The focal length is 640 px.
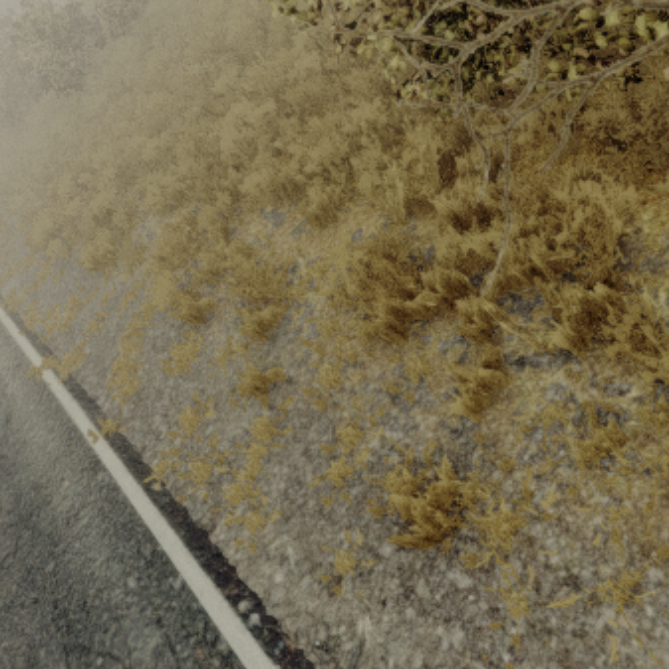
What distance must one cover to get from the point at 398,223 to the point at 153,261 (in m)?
4.18

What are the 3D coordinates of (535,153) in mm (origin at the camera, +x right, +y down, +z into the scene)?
(1553, -1440, 5181)

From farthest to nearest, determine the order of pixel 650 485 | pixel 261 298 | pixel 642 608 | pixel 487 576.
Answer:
pixel 261 298 > pixel 487 576 > pixel 650 485 > pixel 642 608

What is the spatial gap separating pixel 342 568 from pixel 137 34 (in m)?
17.7

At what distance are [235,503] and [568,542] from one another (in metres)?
2.86

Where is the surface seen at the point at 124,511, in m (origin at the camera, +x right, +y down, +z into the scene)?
(-2.16, 1.79, 6.32)

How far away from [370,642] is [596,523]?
1573 mm

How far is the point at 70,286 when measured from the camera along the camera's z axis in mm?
11362

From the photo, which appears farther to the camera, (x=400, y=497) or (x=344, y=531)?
(x=344, y=531)

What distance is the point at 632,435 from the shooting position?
148 inches

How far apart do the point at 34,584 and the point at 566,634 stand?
218 inches

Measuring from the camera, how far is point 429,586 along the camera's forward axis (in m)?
4.07

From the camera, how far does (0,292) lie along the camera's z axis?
47.3ft

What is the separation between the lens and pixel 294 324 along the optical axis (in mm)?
6274

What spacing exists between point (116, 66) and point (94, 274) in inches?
359

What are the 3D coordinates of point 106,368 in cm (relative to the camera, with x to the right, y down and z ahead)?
(-322, 47, 860)

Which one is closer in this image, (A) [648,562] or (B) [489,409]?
(A) [648,562]

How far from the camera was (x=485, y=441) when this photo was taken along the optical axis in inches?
170

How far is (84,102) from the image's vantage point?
1718 centimetres

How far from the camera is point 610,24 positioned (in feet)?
11.4

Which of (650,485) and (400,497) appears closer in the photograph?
(650,485)

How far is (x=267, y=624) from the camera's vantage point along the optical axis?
15.1 ft

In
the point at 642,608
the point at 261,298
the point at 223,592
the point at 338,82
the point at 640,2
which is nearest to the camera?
the point at 640,2
